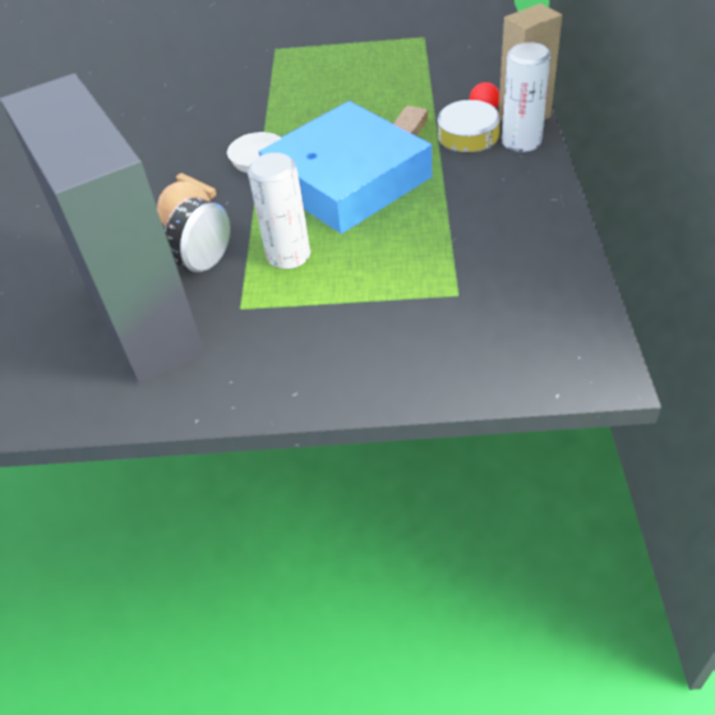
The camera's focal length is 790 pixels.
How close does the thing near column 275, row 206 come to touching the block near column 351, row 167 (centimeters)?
4.7 cm
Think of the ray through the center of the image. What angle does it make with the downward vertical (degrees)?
42 deg
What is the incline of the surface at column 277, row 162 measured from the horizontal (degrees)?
0 deg
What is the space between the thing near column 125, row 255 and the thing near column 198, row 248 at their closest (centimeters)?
1.9 cm
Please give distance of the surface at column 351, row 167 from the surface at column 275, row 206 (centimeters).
16.3 cm
